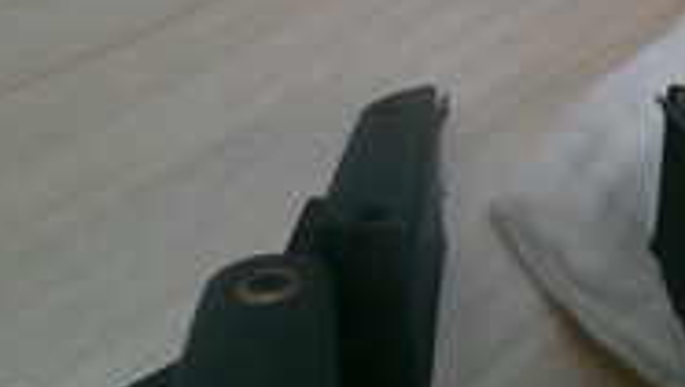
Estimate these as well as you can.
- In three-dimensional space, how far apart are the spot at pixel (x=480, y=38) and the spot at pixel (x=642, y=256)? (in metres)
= 0.047
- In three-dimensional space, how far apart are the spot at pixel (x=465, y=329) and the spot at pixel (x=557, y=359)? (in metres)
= 0.013
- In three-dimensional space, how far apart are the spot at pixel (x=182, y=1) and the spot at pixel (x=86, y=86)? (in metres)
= 0.019
